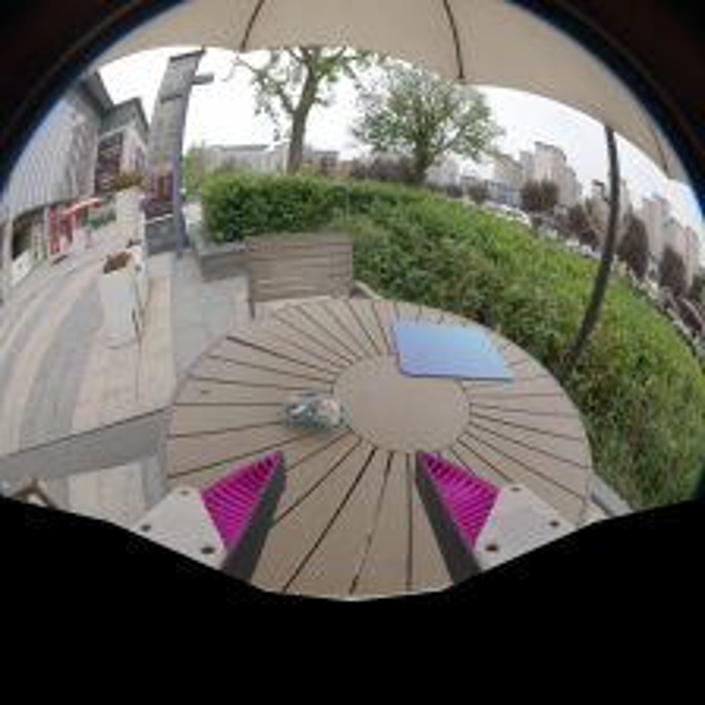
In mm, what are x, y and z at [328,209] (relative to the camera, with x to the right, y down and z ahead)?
(-321, -1900, 3335)

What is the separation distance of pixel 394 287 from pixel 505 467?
2.292 metres

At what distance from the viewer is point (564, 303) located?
1.299 m

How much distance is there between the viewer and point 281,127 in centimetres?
388.0

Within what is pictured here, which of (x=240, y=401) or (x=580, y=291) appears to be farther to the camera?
(x=580, y=291)

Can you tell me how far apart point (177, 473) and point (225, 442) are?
0.288 feet

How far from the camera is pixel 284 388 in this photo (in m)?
0.456

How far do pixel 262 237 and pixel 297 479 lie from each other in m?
1.030

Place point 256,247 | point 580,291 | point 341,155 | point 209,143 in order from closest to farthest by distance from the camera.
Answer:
1. point 256,247
2. point 580,291
3. point 209,143
4. point 341,155

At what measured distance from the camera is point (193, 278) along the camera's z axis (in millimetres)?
2898

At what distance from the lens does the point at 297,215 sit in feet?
10.500

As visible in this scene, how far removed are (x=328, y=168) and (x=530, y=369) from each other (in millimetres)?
5629

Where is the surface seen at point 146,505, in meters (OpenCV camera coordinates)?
(-0.922, 0.687, 0.796)

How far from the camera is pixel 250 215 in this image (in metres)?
2.930

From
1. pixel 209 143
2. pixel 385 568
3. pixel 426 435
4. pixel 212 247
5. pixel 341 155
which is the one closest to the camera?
pixel 385 568

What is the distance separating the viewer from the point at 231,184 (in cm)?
260.4

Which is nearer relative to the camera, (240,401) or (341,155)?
(240,401)

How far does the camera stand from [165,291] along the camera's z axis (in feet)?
8.497

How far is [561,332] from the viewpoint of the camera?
1.280 meters

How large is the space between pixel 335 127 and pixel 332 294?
5.148 m

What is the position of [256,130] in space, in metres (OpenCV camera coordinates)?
(-1.836, -4.206, 3.682)

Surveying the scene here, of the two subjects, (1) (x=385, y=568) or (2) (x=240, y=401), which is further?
(2) (x=240, y=401)

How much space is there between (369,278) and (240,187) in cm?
195.3
